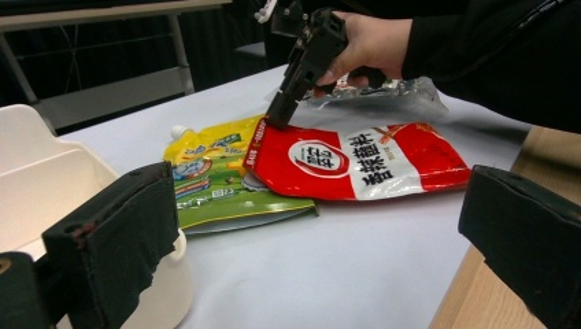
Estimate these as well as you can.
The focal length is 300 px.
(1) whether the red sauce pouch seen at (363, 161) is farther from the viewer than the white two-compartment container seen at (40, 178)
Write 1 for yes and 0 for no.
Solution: 1
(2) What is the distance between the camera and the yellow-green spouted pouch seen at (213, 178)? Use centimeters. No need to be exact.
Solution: 27 cm.
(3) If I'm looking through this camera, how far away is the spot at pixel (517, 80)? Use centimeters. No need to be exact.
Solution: 27 cm.
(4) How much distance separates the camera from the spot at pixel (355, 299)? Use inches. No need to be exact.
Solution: 7 in.
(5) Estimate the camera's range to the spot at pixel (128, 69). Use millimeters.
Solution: 1795 mm.
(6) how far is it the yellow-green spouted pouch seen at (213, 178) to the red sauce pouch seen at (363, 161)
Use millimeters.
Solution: 149 mm.
